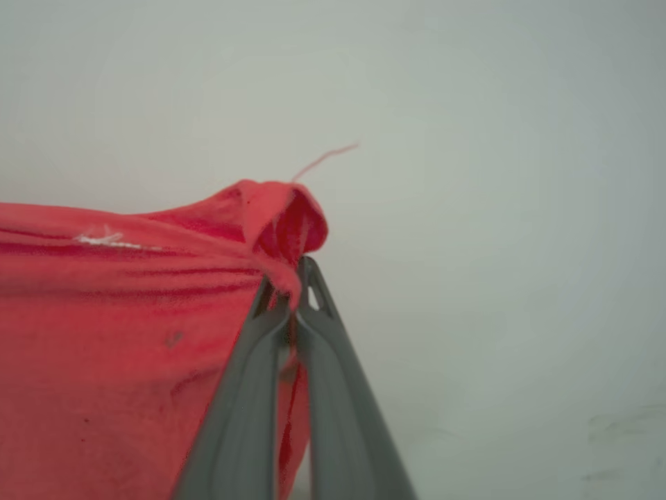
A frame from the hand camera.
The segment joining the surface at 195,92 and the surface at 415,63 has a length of 0.199 meters.
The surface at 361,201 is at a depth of 0.305 meters.
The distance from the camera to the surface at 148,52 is 0.287 meters.
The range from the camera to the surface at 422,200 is 0.303 meters.
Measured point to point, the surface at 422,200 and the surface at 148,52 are 0.281 meters apart.
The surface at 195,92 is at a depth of 0.301 meters.
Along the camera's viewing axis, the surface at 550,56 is 0.294 meters out.
